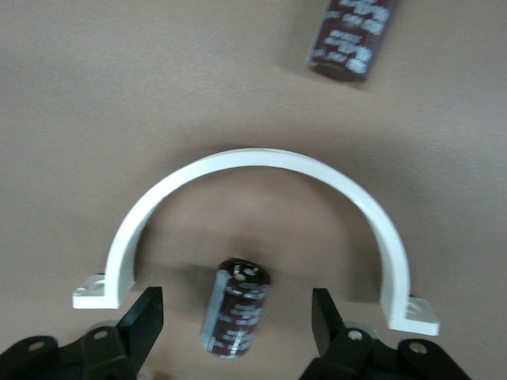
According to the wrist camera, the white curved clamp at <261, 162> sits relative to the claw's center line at 7.8 centimeters up.
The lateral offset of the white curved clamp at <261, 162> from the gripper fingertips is 1.3 centimeters right.
